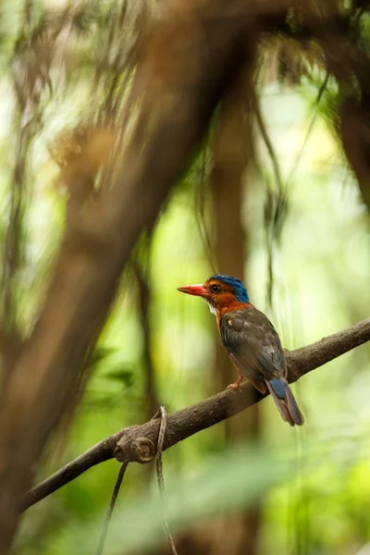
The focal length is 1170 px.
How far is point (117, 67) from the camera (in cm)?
112.0
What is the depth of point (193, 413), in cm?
117.1
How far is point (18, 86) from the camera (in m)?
1.130
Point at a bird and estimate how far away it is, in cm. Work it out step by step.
Location: (248, 340)
Edges: (209, 277), (300, 424)
Apparent span = √((300 − 209)² + (424 − 277)²) = 173 px
Actual span ≈ 24.0 cm
Depth = focal length × actual span / apparent span = 1170 × 24.0 / 173 = 162.3 cm
